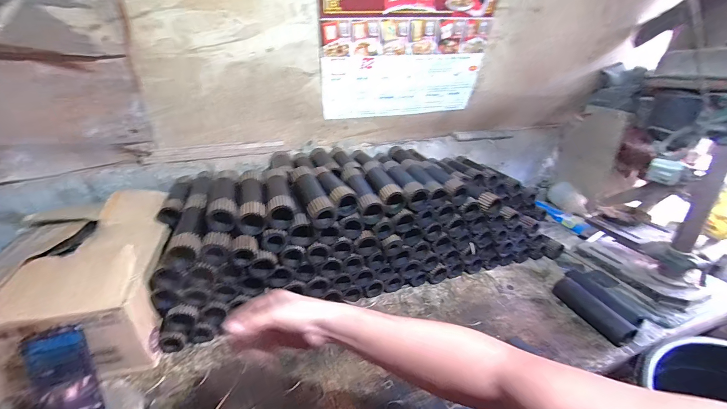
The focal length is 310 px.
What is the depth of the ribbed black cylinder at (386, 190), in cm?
78.3
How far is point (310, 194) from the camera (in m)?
0.67
